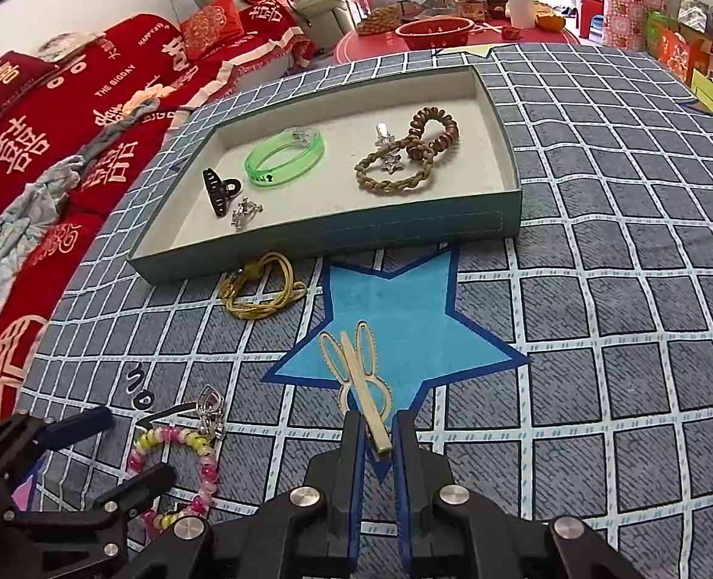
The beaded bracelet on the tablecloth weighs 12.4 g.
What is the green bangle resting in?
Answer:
The shallow open box
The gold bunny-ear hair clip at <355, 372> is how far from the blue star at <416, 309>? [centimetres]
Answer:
7.4 cm.
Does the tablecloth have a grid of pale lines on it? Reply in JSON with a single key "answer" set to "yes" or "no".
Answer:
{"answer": "yes"}
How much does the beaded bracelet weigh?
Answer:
12.4 g
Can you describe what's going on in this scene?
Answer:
A robot gripper reaches over a table covered with a dark checked cloth, where small hair accessories and jewellery are laid out. Some of them sit in a shallow open box, while others lie on the cloth. Behind the table are a seat draped in red fabric with white lettering and a red table with a basket on it.
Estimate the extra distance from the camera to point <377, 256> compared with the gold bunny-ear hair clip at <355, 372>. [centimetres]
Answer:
9.5 cm.
